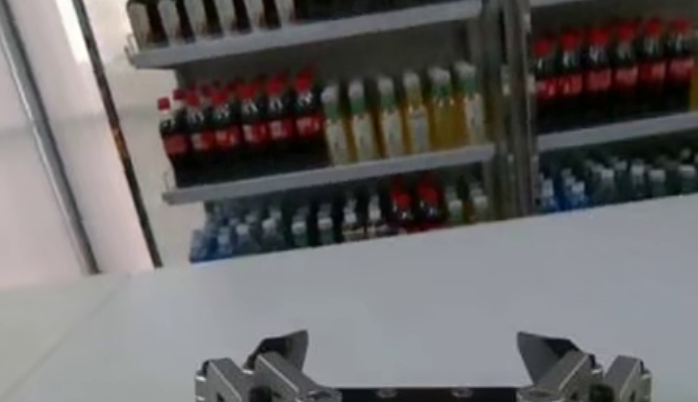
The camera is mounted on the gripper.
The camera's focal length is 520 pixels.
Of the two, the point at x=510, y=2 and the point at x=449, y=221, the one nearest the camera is the point at x=510, y=2.
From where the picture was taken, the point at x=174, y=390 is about 1.4ft away.
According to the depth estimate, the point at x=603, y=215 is 2.0ft from the camera.
